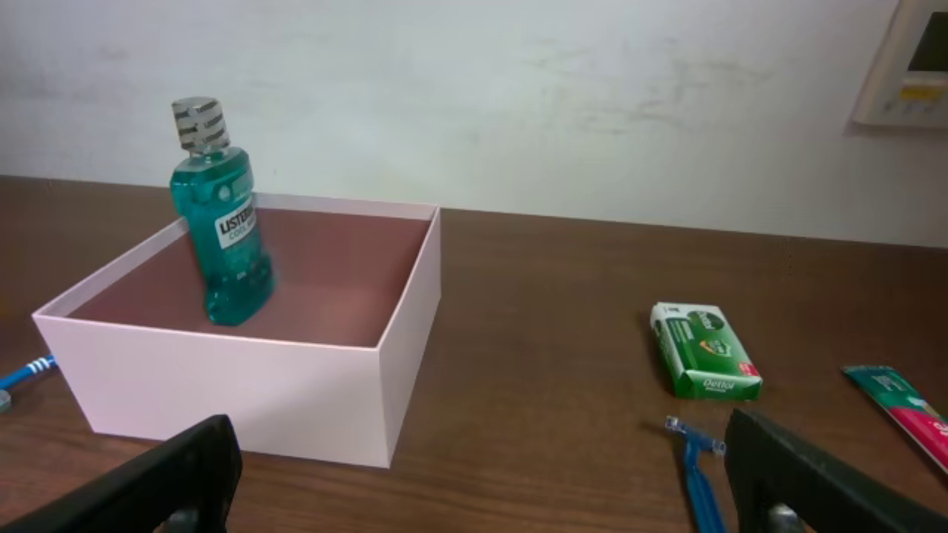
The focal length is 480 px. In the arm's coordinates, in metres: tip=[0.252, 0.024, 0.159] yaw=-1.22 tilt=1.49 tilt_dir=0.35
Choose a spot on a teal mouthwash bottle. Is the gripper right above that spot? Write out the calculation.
Teal mouthwash bottle: pixel (222, 224)
Spot straight below the gripper: below the image
Error right in the image ≈ -0.182 m
Error up in the image ≈ 0.255 m
Image right, in the arm's axes = (cos(yaw), sin(yaw)) = (cos(-1.22), sin(-1.22)) = (0.344, -0.939)
Image up, in the arm's axes = (-sin(yaw), cos(yaw)) = (0.939, 0.344)
Move = error right × image right + error up × image up = -0.182 × (0.344, -0.939) + 0.255 × (0.939, 0.344) = (0.177, 0.259) m
Target = tip + move = (0.252, 0.024) + (0.177, 0.259) = (0.429, 0.283) m
Length of the move = √(0.177² + 0.259²) = 0.314 m
Lined up (within 0.02 m)? 0.314 ≥ 0.02, so no
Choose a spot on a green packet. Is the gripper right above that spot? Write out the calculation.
Green packet: pixel (705, 351)
Spot straight below the gripper: below the image
Error right in the image ≈ 0.175 m
Error up in the image ≈ 0.211 m
Image right, in the arm's axes = (cos(yaw), sin(yaw)) = (cos(-1.22), sin(-1.22)) = (0.344, -0.939)
Image up, in the arm's axes = (-sin(yaw), cos(yaw)) = (0.939, 0.344)
Move = error right × image right + error up × image up = 0.175 × (0.344, -0.939) + 0.211 × (0.939, 0.344) = (0.258, -0.092) m
Target = tip + move = (0.252, 0.024) + (0.258, -0.092) = (0.510, -0.068) m
Length of the move = √(0.258² + (-0.092)²) = 0.274 m
Lined up (within 0.02 m)? 0.274 ≥ 0.02, so no
